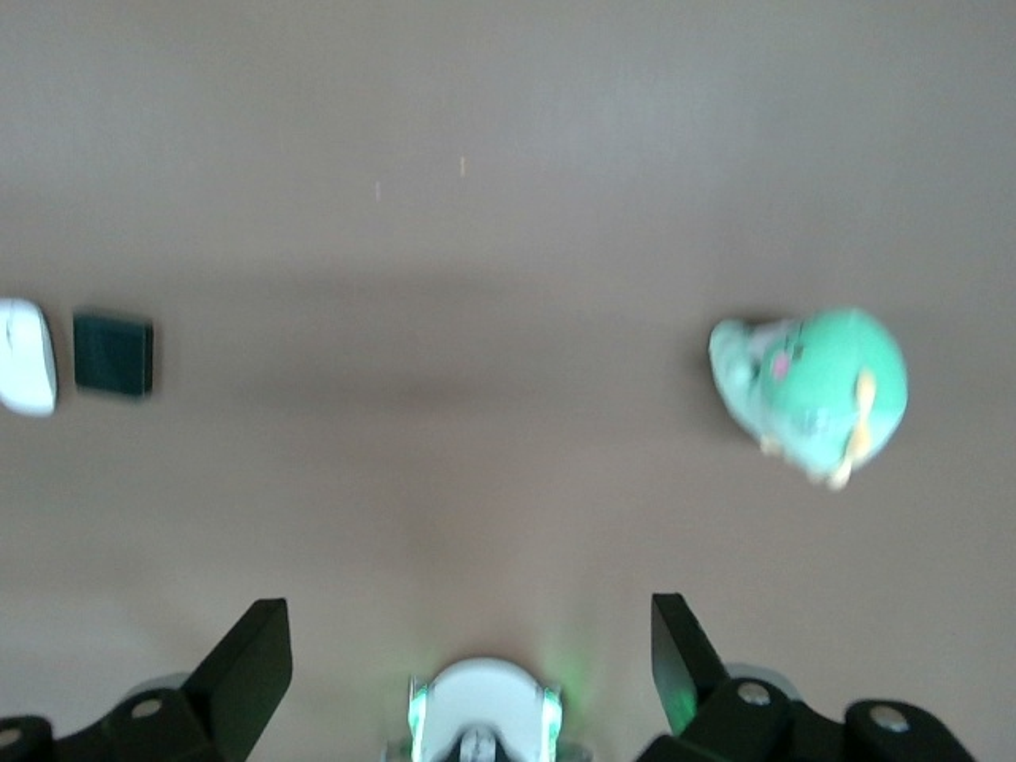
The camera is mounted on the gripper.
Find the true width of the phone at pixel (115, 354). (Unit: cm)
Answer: 7.9 cm.
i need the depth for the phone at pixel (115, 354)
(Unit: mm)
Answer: 616 mm.
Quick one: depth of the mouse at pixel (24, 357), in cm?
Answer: 62.5 cm.
